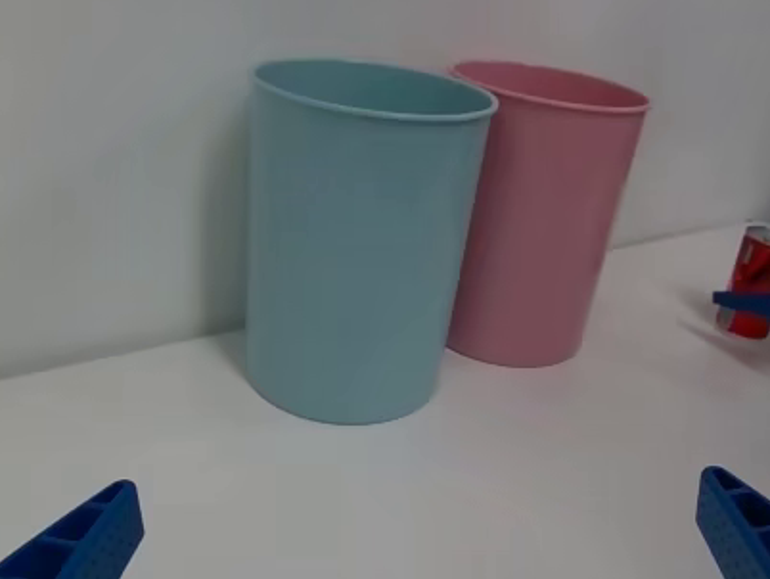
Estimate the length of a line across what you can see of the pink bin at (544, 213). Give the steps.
True size ≈ 25.9 cm
Edges: (547, 365), (549, 68)
Size in pixels = sqrt((549 - 547)^2 + (365 - 68)^2) = 297 px
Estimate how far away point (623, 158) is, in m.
0.57
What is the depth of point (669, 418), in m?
0.58
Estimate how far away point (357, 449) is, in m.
0.49
